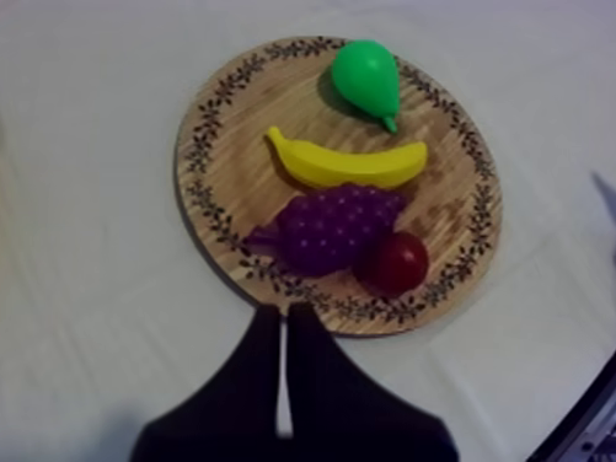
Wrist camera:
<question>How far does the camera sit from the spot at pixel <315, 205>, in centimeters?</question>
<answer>38 centimeters.</answer>
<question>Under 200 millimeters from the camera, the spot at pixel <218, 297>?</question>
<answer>No.</answer>
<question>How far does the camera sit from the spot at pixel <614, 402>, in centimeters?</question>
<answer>42 centimeters.</answer>
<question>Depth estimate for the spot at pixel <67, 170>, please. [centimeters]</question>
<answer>40 centimeters.</answer>
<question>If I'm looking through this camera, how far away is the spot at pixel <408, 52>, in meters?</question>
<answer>0.56 meters.</answer>
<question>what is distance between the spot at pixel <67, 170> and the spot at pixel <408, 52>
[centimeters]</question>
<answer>42 centimeters.</answer>
